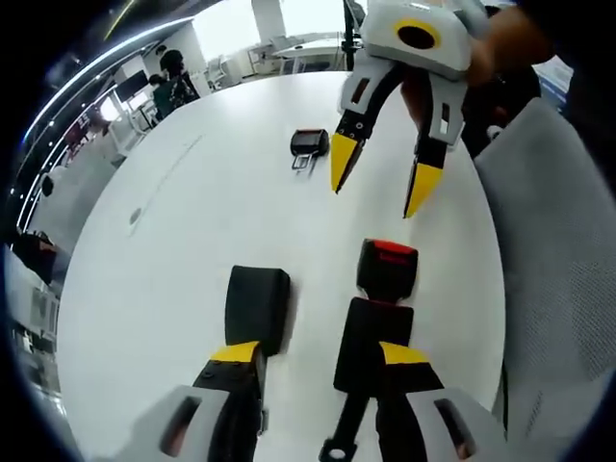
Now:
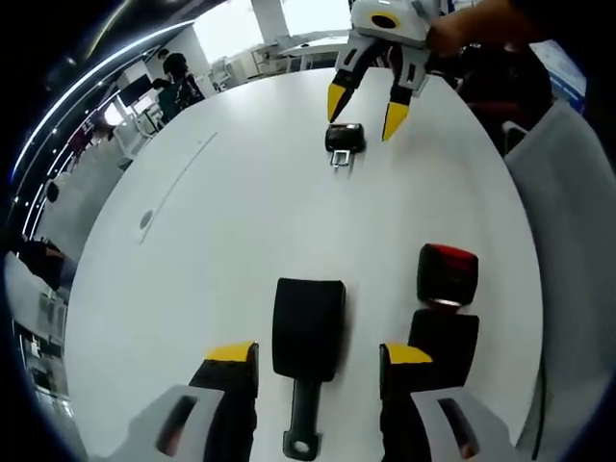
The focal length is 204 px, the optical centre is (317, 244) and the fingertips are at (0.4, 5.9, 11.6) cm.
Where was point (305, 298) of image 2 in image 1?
[252, 284]
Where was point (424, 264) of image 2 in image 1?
[363, 257]
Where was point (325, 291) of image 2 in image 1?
[269, 277]
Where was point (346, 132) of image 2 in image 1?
[311, 137]
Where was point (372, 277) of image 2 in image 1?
[316, 267]
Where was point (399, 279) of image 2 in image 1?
[342, 271]
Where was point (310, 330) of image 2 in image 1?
[254, 310]
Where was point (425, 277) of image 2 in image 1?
[363, 269]
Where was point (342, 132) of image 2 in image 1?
[306, 138]
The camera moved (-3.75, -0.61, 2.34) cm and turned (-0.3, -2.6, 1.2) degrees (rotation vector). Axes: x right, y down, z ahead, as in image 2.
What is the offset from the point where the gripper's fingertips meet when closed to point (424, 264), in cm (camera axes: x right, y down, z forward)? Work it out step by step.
Same point in image 1: (363, 257)
Lens distortion: too large to triangulate
Depth: about 14.0 cm
Right of the camera: about 8.2 cm
Down from the camera: about 1.5 cm
From the fingertips = (right, down, depth) - fingertips = (8.2, 1.5, 14.0) - (0.4, 5.9, 11.6) = (7.8, -4.4, 2.4) cm
Would closing now pinch that exact spot? no
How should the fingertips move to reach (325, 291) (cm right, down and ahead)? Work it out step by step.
Same point in image 1: (269, 277)
Lens distortion: small
With the camera's turn undone = (269, 277) rotated by (0.3, 2.6, -1.2) degrees = (279, 276)
Disparity in x = 279 - 325 = -46 px
Pixels from centre = 279 - 317 = -38 px
Depth = (focal length * move right - pixels from centre * move ahead) / disparity = (204 * (-3.75) - (-38) * 2.34) / (-46) = (-765 - (-88.92)) / (-46) = -676.08 / (-46) = 14.7 cm
Right of the camera = (x - centre x) * depth / focal length = (325 - 317) * 14.7 / 204 = 0.6 cm
Down from the camera = (y - centre y) * depth / focal length = (291 - 244) * 14.7 / 204 = 3.4 cm
From the fingertips = (right, down, depth) - fingertips = (0.6, 3.4, 14.7) - (0.4, 5.9, 11.6) = (0.2, -2.5, 3.1) cm
Would closing now pinch that exact spot? no
